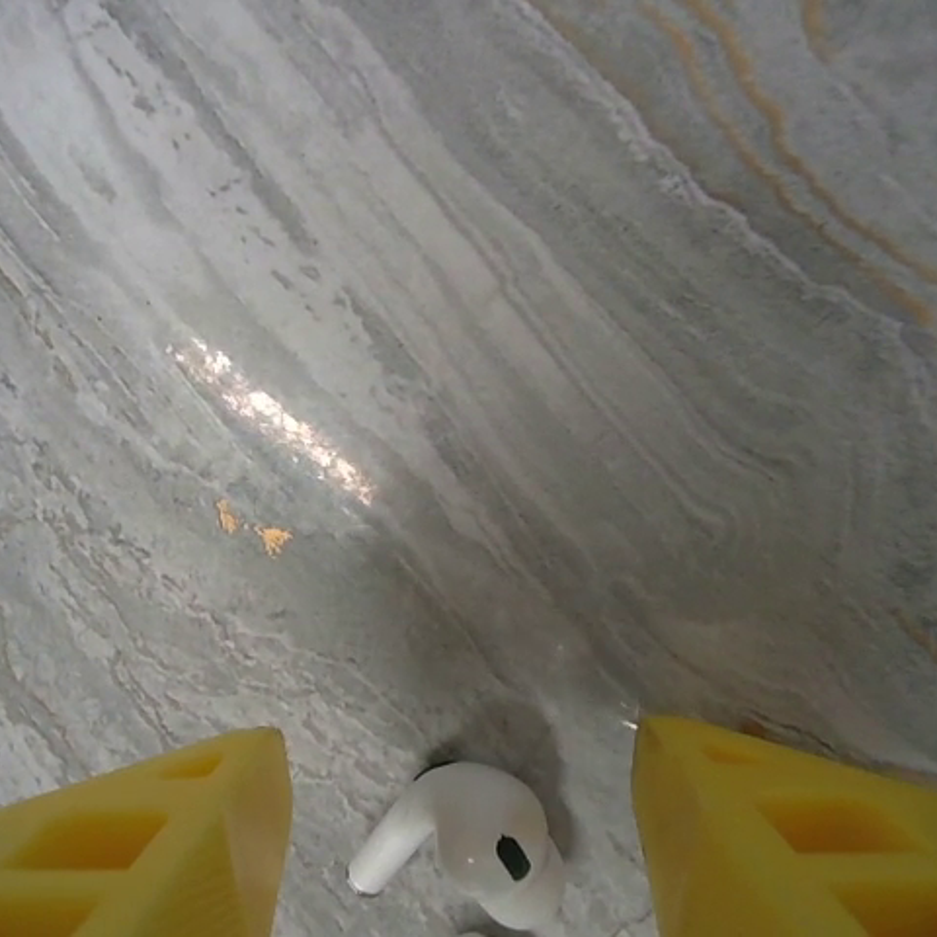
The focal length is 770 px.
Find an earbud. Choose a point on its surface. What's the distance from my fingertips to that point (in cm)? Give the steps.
Where the fingertips would meet: at (460, 758), depth ≈ 9.3 cm
Earbud: at (485, 820), depth ≈ 9.6 cm
Forward = object depth − fingertip depth = 9.6 − 9.3 = 0.3 cm
Right of the fingertips ≈ 0.3 cm
Down from the fingertips ≈ 0.9 cm
Straight-line distance = √(forward² + right² + down²) = √(0.3² + 0.3² + 0.9²) = 1.0 cm
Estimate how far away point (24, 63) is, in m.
0.098
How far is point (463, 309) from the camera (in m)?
0.089
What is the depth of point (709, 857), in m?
0.068
